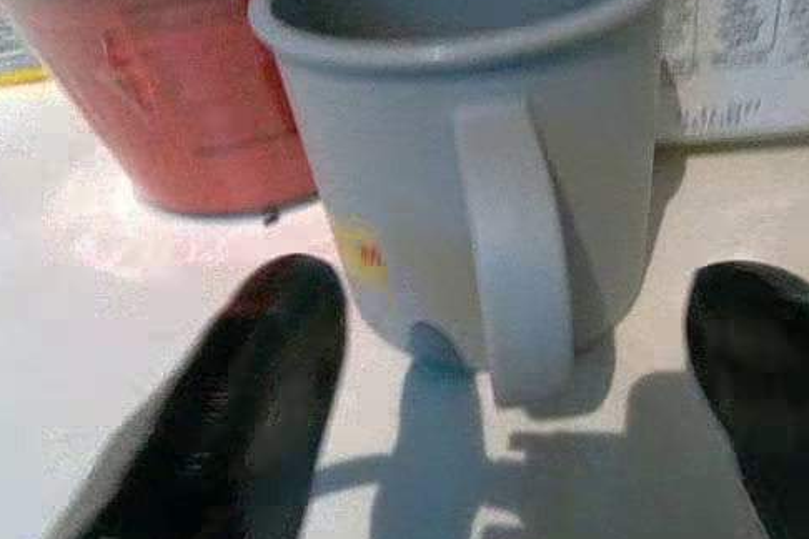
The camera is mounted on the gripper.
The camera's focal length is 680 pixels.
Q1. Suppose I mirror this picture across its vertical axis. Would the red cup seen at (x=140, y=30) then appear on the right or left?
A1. right

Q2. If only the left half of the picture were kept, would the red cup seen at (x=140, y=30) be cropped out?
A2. no

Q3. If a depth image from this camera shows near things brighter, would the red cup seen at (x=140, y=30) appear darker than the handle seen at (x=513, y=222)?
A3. yes

